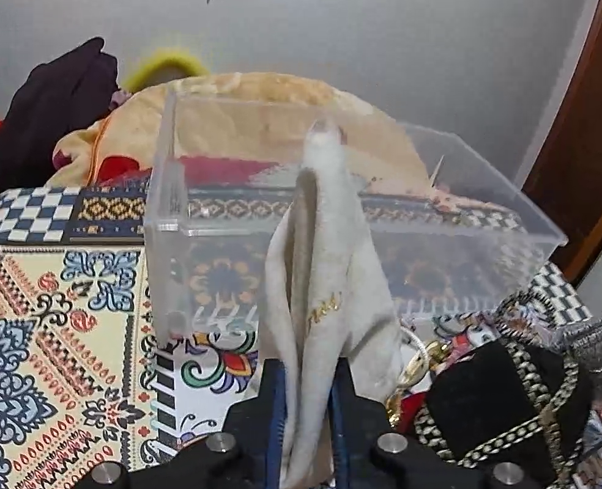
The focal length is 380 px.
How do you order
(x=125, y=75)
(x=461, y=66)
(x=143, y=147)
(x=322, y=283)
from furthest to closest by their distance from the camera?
(x=461, y=66) → (x=125, y=75) → (x=143, y=147) → (x=322, y=283)

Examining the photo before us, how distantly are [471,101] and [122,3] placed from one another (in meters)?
1.762

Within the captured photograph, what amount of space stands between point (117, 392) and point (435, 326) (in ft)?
0.626

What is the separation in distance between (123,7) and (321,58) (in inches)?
34.23

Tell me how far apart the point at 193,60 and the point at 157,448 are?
1534 mm

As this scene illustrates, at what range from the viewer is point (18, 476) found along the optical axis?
10.3cm

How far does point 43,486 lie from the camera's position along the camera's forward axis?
10.4 cm

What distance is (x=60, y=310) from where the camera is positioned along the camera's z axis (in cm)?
17.7

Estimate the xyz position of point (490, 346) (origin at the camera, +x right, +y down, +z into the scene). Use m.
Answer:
(0.076, 0.039, 0.132)

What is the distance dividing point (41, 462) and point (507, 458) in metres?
0.194

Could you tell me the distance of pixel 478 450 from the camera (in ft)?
0.370

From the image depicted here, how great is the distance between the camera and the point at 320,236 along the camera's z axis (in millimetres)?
114

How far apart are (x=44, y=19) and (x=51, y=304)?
1.561 m

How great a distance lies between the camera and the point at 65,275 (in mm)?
197

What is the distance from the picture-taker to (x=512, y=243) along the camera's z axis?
0.195m

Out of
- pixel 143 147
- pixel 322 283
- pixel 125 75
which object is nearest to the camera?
pixel 322 283

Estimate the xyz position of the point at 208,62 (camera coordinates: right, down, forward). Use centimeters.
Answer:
(-38.1, -76.0, 140.2)

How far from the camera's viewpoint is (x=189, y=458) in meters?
0.068

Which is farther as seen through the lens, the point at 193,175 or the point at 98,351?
the point at 193,175

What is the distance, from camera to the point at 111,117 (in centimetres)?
67.6

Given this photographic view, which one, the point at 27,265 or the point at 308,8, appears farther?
the point at 308,8

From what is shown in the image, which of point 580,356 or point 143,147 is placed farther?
point 143,147

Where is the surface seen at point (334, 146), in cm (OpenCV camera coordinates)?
(1.1, -3.4, 12.6)
